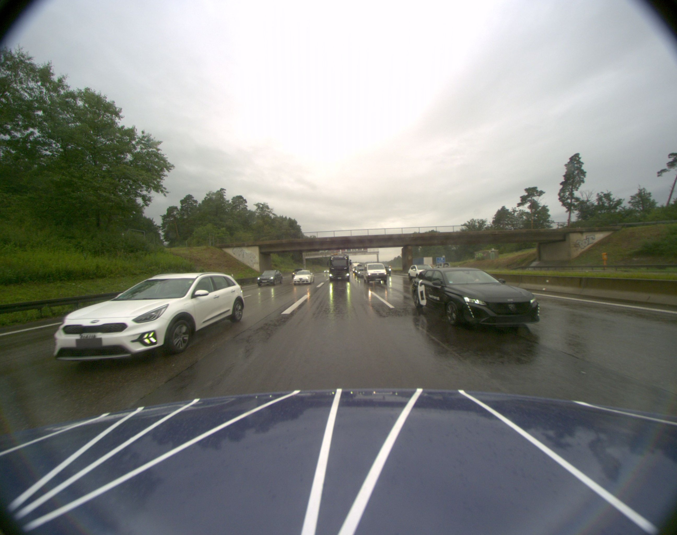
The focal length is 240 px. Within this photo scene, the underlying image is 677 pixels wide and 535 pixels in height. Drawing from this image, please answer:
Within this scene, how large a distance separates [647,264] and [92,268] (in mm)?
53010

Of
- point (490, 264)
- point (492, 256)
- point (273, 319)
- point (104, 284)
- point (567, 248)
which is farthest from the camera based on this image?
point (492, 256)

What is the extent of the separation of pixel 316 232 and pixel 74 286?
27671 mm

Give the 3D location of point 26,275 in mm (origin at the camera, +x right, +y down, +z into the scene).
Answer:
(-14432, 245, 10963)

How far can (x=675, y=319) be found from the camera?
7.22 meters

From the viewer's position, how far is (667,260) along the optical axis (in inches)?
1042

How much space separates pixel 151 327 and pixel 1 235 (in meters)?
17.2

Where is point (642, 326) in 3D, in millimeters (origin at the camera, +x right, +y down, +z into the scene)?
(10153, 1901, 7978)

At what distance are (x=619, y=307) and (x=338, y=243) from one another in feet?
106

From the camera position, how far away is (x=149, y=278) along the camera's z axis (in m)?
17.3

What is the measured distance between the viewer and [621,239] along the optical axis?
109ft

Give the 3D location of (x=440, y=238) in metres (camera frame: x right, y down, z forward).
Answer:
(16.13, -5.11, 38.03)

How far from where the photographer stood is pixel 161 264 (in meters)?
19.2

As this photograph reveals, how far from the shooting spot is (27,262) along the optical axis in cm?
1140

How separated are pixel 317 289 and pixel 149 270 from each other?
1259 centimetres

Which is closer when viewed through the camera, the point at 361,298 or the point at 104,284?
the point at 361,298

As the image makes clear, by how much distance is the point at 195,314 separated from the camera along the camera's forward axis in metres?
5.14

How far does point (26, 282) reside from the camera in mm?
10840

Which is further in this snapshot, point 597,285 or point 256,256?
point 256,256

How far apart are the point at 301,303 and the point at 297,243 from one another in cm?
2753

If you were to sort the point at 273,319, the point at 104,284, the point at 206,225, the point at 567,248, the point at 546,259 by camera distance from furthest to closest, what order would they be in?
the point at 206,225, the point at 546,259, the point at 567,248, the point at 104,284, the point at 273,319

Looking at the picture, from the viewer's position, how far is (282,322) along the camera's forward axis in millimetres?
7552
